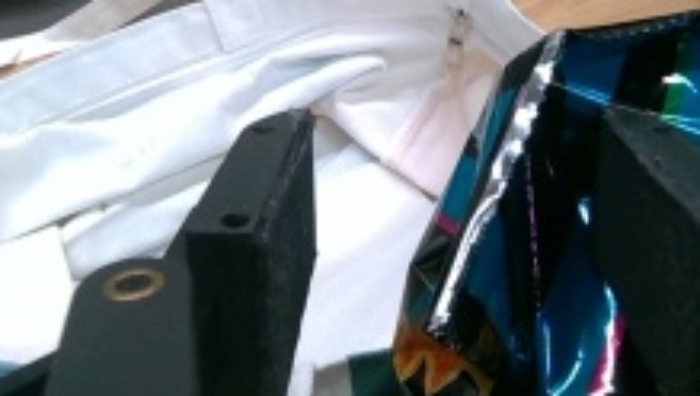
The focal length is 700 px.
The 3D distance between pixel (81, 231) and pixel (7, 180) comes to 3.9 cm.
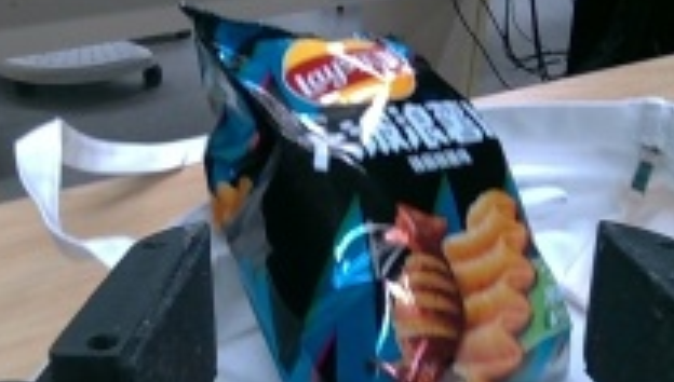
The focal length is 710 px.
The 3D distance between pixel (503, 66) and pixel (413, 114) comes to 172.7 cm.
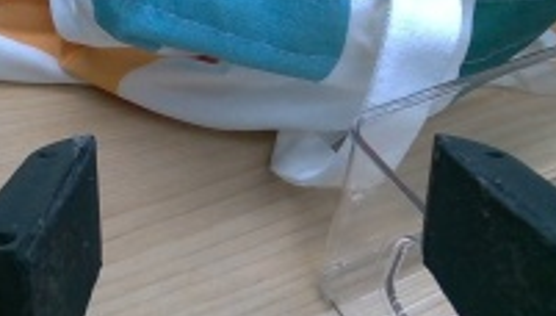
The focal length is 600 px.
The 3D distance between pixel (499, 90) and pixel (106, 20) comes to 22.2 cm.
